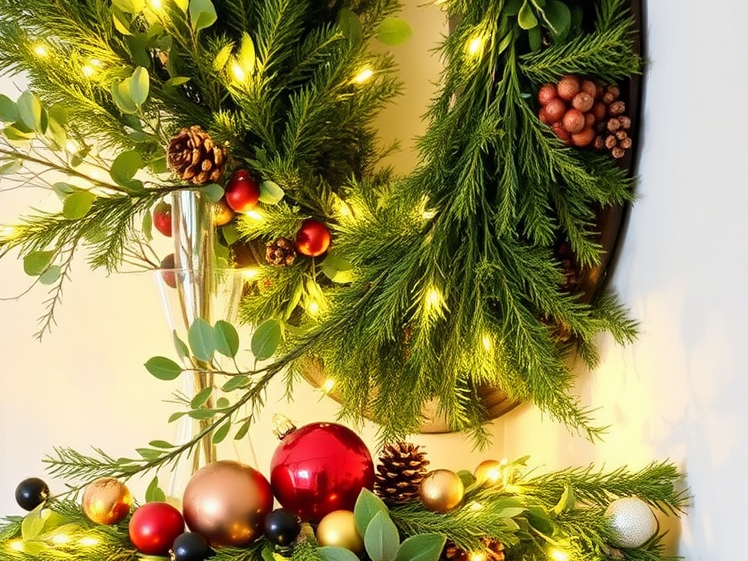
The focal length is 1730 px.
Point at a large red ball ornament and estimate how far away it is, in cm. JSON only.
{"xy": [321, 470], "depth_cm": 178.2}
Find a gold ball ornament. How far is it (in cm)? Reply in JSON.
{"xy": [227, 503], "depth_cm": 176.3}
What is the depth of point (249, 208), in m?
1.965
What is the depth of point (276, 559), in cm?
173.7
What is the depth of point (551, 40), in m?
1.826
